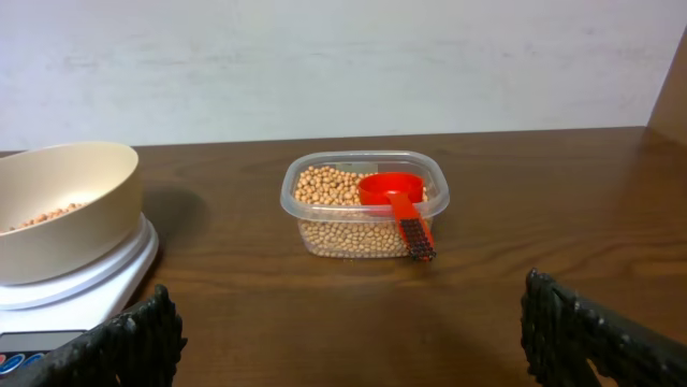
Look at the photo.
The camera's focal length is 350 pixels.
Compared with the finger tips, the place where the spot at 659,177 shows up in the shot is higher.
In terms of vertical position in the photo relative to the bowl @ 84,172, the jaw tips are further down.
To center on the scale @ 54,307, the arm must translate left.
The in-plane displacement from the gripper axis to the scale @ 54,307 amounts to 9.3 in left and 5.2 in down.
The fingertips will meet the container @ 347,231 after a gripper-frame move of 0.2 in right, 3.8 in down and 8.1 in forward.
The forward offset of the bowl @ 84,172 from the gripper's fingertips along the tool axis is 10.8 in.
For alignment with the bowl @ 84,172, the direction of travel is left.
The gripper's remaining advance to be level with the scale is 5.7 in.
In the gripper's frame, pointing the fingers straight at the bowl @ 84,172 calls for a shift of 11.0 in left and 2.6 in down.
